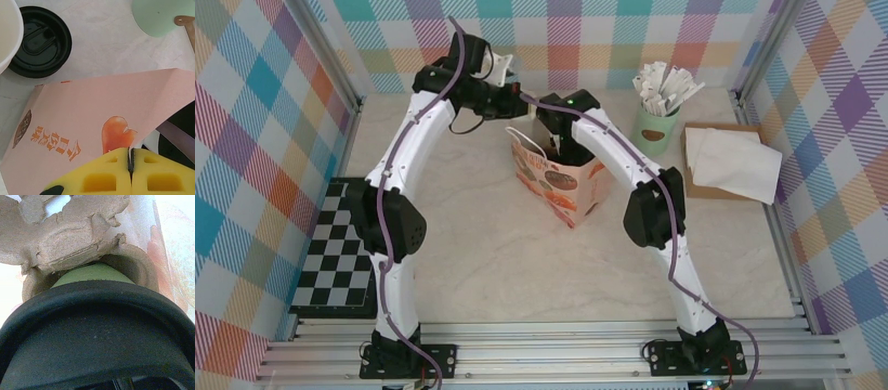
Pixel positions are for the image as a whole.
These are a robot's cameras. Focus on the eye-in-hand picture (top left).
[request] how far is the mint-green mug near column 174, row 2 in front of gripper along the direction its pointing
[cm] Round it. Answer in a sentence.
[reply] The forward distance from the fingertips along the tool axis to the mint-green mug near column 174, row 2 is 32 centimeters.
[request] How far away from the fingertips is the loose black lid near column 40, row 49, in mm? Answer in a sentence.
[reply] Right now, the loose black lid near column 40, row 49 is 250 millimeters from the gripper tips.
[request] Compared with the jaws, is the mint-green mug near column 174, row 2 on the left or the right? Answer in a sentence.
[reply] In this image, the mint-green mug near column 174, row 2 sits on the gripper's right.
